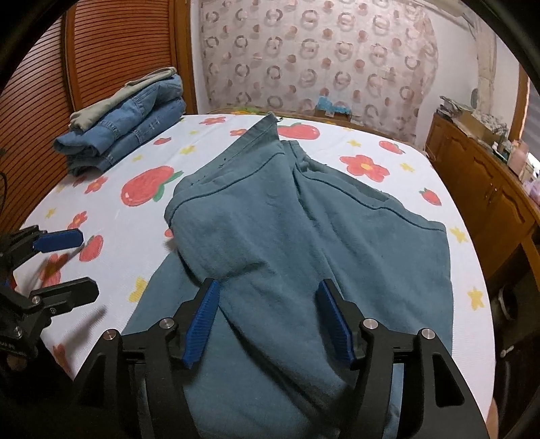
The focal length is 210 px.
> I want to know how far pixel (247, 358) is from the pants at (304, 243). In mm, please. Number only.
77
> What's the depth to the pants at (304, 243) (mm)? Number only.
134
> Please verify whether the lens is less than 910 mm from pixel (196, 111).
Nope
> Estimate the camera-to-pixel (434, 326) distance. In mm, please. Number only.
94
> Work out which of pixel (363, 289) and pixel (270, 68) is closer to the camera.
pixel (363, 289)
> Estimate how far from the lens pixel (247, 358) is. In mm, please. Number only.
93
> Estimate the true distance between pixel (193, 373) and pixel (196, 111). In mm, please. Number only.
2330
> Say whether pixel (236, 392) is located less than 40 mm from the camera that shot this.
Nope
